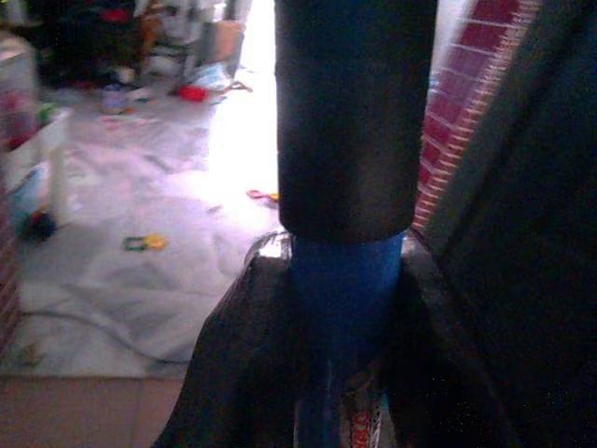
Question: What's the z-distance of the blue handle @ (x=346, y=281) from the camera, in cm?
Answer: 6.4 cm.

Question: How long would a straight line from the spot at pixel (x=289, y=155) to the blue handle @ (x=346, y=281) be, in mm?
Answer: 23 mm.

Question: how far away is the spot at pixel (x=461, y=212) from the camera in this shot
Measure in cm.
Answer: 82.8 cm.

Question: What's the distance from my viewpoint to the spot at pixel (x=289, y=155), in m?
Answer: 0.061 m.

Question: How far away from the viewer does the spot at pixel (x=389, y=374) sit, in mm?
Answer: 74 mm.

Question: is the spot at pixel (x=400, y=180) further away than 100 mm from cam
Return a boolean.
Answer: False

